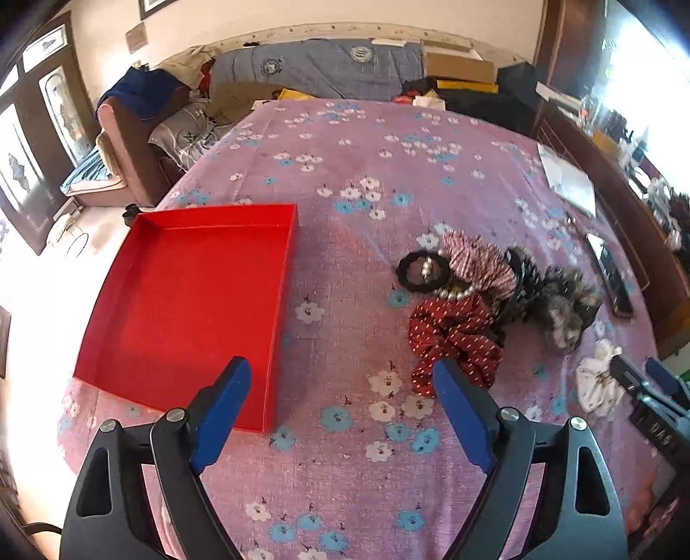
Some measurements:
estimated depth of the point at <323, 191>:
346 mm
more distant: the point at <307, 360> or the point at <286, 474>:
the point at <307, 360>
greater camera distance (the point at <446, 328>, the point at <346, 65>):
the point at <346, 65>
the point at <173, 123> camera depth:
1118 mm
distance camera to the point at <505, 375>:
218 mm
